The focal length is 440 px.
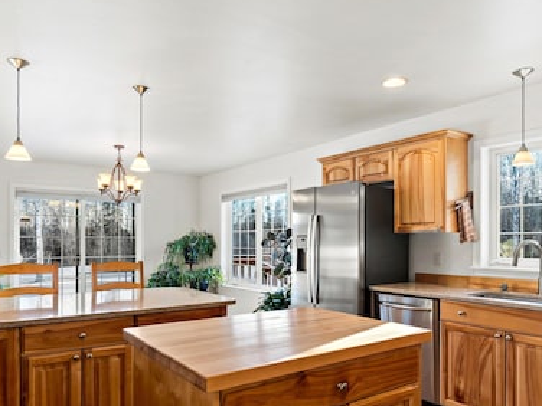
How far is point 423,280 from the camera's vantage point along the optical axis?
3.93m

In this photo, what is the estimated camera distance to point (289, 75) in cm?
319

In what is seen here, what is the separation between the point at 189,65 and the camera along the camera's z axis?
3.02 m

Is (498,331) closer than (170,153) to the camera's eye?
Yes

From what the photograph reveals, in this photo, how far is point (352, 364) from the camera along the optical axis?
153 centimetres

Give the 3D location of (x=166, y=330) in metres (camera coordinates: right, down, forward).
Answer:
(-0.43, 0.53, 1.78)

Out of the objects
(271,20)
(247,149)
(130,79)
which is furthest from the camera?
(247,149)

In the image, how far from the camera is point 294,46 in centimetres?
273

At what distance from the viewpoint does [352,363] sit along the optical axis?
60.4 inches

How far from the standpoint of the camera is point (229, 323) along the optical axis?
1926 millimetres

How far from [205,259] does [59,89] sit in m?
4.21

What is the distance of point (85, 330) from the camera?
2279 millimetres

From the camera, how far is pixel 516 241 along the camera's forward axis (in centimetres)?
346

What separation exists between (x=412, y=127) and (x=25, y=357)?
3590 mm

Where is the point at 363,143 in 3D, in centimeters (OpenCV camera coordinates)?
(99, -62, 474)

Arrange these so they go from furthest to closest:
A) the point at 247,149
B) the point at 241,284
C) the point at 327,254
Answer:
the point at 241,284 > the point at 247,149 > the point at 327,254

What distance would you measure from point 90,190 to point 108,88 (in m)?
3.53

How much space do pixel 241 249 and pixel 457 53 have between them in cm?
460

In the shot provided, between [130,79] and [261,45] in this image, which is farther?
[130,79]

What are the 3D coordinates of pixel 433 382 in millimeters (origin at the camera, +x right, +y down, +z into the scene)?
(1208, 1338, 3165)

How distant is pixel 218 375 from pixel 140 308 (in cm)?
136

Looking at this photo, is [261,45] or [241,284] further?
[241,284]

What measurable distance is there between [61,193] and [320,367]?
5969 millimetres
